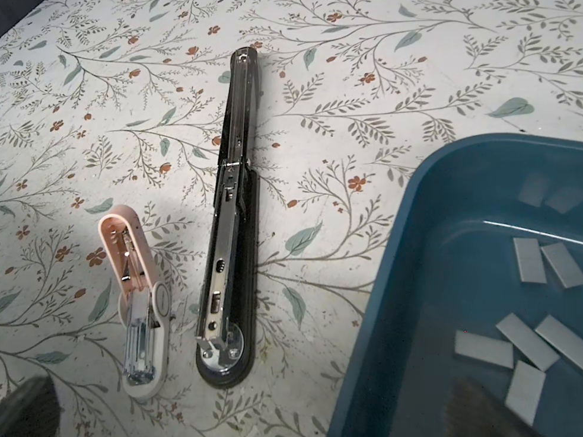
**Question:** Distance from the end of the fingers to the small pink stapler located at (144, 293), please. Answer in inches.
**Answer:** 7.6 inches

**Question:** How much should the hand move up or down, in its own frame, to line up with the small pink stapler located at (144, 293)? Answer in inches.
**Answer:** 4.1 inches down

